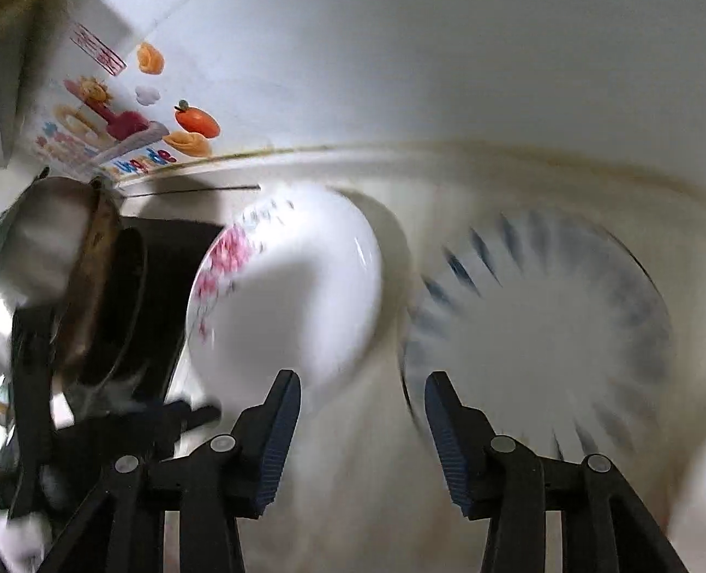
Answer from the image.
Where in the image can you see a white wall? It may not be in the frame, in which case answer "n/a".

column 473, row 59

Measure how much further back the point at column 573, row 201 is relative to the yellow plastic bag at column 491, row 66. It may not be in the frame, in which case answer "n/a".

n/a

